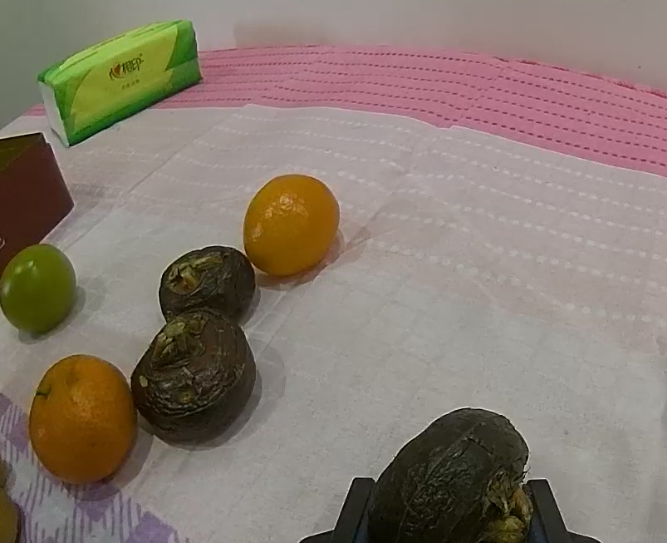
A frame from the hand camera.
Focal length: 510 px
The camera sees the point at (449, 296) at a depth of 17.8 cm.
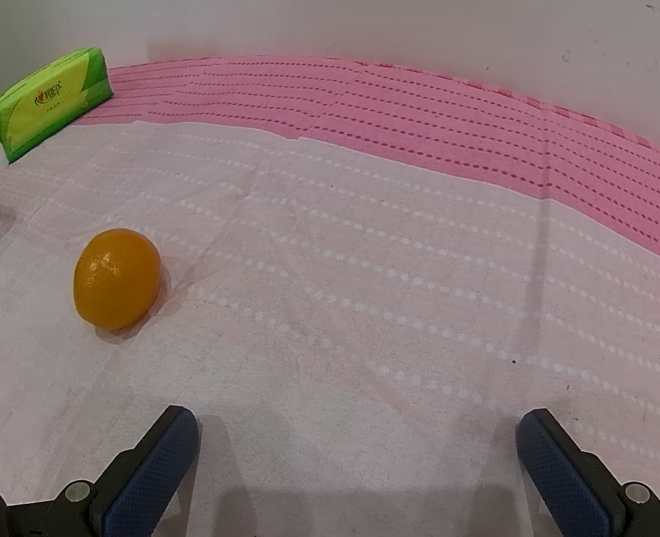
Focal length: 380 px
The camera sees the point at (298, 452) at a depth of 10.5 cm.
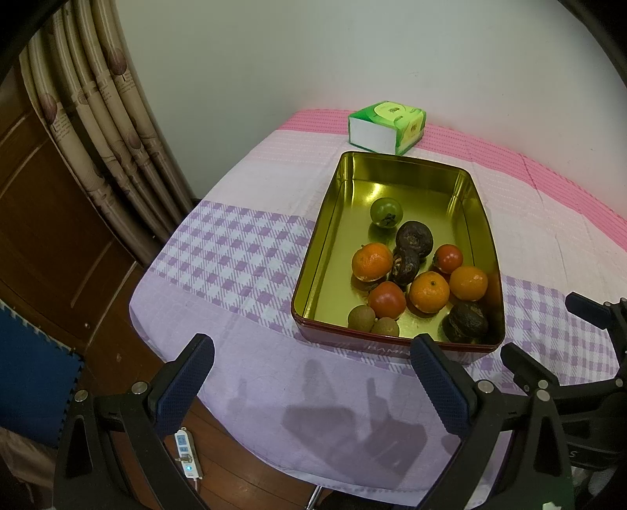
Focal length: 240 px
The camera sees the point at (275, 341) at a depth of 21.5 cm.
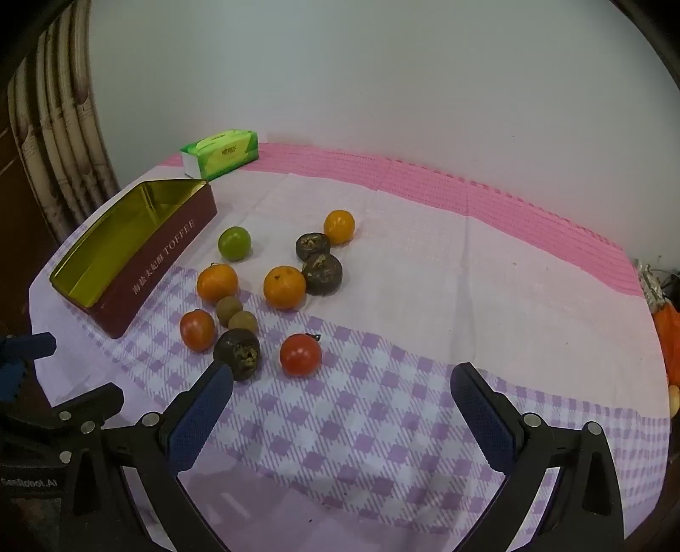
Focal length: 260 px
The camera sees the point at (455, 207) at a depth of 37.2 cm.
